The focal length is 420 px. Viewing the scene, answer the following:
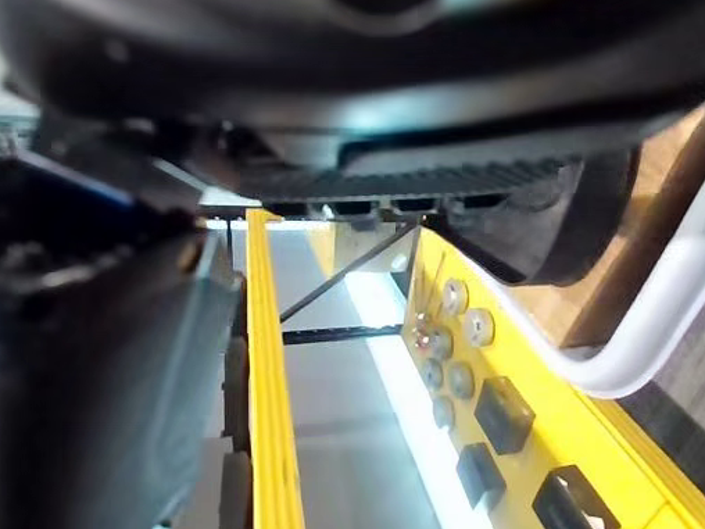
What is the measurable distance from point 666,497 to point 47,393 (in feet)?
2.377

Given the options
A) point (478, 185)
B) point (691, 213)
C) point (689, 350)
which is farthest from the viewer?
point (689, 350)

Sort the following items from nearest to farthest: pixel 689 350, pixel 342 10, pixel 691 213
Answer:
pixel 342 10
pixel 691 213
pixel 689 350

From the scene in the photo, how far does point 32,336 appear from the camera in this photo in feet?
0.131

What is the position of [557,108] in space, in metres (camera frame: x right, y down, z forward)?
(0.024, -0.018, 0.051)

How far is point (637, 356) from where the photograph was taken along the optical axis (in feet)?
0.807

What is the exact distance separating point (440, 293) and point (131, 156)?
107.9 cm

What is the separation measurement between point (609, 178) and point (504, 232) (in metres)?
0.093

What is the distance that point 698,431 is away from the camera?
72.3 cm

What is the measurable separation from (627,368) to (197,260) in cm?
27.4

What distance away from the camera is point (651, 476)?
56.2cm

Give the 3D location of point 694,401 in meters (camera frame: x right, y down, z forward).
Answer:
(0.590, 0.238, 0.732)

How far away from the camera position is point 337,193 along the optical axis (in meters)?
0.069

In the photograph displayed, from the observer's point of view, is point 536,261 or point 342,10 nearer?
point 342,10

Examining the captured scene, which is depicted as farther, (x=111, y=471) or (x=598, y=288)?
(x=598, y=288)

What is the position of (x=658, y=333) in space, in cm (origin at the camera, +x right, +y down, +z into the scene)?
(16.8, 3.9, 23.5)

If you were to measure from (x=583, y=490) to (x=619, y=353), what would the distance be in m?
0.529

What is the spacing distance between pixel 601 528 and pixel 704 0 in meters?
0.788

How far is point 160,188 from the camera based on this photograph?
0.199 ft

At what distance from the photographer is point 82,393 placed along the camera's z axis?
47 millimetres

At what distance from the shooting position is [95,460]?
51 millimetres

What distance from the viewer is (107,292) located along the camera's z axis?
0.046m
